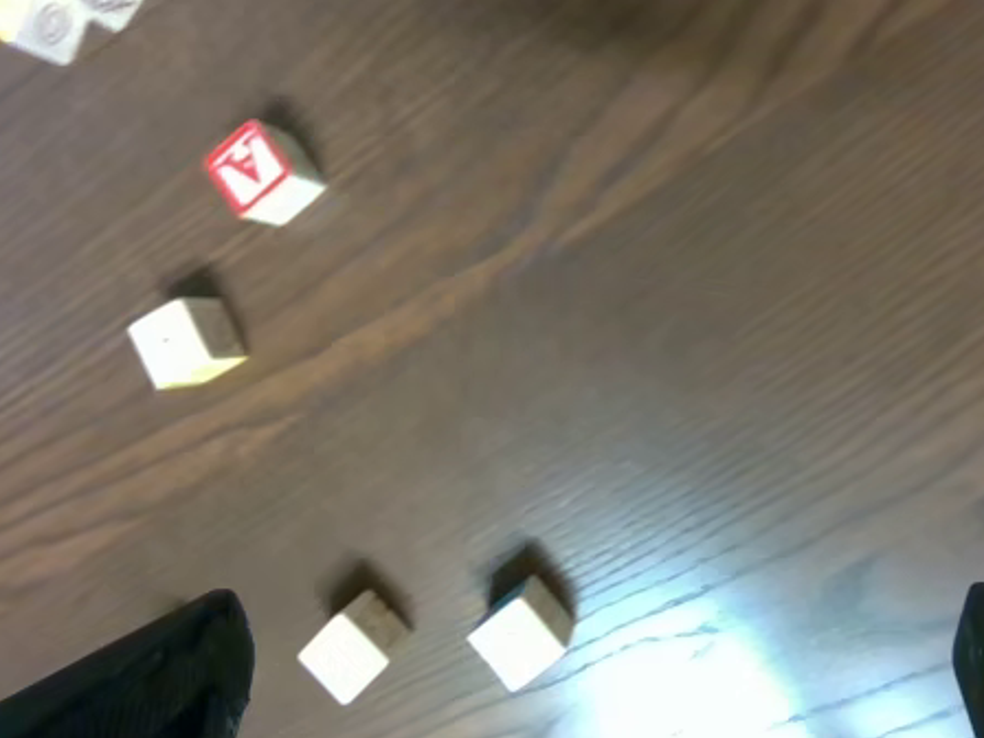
Along the approach direction, how far must the gripper still advance to reach the red-faced cube @ (262, 176)?

approx. 23.1 centimetres

Tell me the sideways distance I'd have to cover to line up with the red-faced cube @ (262, 176).

13.7 centimetres to the left

